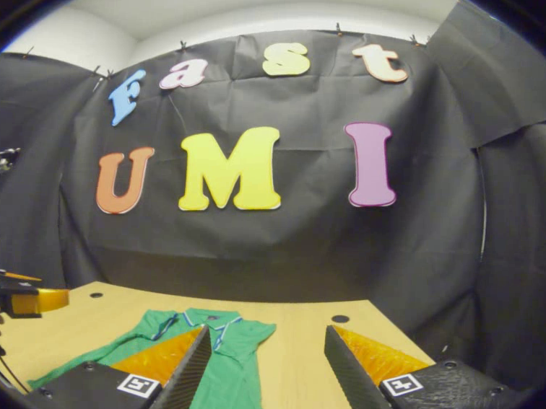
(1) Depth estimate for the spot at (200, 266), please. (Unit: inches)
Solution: 28.6 inches
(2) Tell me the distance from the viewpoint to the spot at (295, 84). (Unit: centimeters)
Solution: 79.4 centimeters
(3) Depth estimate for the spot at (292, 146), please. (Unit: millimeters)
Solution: 743 millimeters
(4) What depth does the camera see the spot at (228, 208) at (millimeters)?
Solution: 742 millimeters
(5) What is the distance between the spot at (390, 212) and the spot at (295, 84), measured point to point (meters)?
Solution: 0.639 meters
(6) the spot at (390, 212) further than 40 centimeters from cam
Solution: Yes
